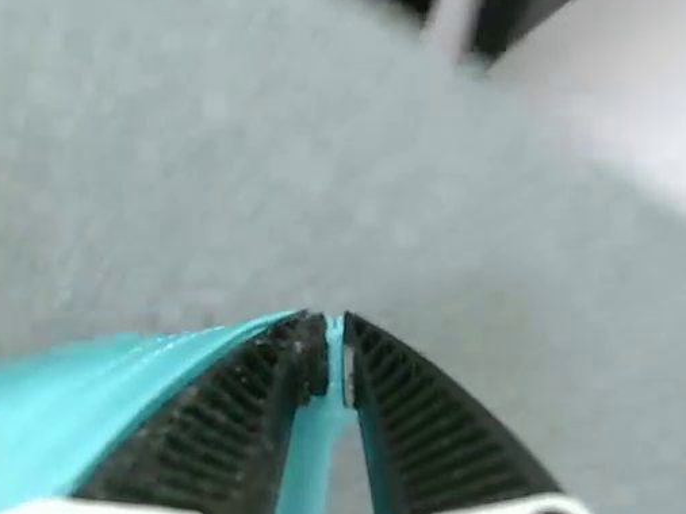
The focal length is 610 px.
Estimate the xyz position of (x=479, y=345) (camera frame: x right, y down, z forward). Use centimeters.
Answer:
(8.2, 5.3, 36.6)

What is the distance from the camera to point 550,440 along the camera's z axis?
370 mm

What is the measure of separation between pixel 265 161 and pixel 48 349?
0.460 feet

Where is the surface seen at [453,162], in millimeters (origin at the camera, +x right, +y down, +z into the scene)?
(70, -59, 382)

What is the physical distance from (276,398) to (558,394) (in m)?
0.312

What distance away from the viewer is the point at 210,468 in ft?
0.291

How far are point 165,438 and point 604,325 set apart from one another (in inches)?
14.34

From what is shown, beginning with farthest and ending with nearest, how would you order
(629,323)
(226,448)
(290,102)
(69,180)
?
(629,323)
(290,102)
(69,180)
(226,448)

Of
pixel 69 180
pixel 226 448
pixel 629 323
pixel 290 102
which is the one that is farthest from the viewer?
pixel 629 323

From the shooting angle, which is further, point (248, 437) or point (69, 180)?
point (69, 180)

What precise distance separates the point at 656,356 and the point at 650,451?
0.062 m

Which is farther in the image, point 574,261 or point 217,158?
point 574,261

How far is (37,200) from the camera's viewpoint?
29.3 cm

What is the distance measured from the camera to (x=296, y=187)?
0.341 m

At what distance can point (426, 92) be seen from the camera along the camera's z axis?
1.264 ft

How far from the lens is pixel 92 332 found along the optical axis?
0.953 ft

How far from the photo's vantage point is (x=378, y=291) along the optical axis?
13.69 inches

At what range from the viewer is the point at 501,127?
1.314 ft

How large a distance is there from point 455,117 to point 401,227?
0.087 metres

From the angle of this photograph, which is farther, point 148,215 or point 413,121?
point 413,121

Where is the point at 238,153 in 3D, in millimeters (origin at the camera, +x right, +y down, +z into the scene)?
(-56, -56, 333)

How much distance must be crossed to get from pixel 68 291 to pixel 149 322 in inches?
1.51

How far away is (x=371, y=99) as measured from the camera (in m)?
0.369
